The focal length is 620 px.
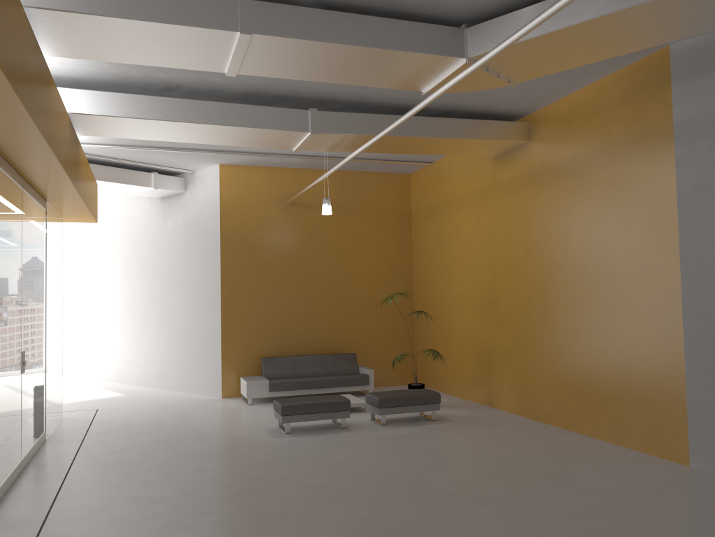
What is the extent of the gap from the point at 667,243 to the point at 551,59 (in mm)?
2425

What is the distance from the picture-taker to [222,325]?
11.9 meters

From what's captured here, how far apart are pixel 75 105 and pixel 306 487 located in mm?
5015

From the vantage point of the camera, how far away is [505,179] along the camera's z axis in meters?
9.78

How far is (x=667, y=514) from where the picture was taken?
510 centimetres

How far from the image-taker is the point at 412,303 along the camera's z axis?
43.2ft

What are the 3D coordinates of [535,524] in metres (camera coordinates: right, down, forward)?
(1.42, 2.04, 4.94)

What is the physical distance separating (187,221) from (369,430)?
6.34 m

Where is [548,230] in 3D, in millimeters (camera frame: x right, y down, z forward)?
(2698, -538, 8750)

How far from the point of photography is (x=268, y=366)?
38.3 ft

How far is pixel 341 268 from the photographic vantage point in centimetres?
1271

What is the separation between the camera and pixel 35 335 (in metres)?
7.85

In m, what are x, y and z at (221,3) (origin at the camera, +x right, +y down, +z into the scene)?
(-1.14, -2.23, 5.21)

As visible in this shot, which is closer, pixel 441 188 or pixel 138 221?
pixel 441 188

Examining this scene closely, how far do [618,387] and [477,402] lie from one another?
3.47m

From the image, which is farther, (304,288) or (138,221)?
(138,221)

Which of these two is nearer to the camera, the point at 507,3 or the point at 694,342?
the point at 507,3

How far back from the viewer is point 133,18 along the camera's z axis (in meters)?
4.98

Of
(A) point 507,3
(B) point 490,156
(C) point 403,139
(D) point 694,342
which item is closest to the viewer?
(A) point 507,3

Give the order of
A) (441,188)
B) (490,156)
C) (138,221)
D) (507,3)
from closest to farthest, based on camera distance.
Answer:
1. (507,3)
2. (490,156)
3. (441,188)
4. (138,221)

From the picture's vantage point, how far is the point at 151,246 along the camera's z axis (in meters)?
13.6

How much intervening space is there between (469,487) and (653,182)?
3906 mm

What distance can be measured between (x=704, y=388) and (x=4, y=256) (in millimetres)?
7236
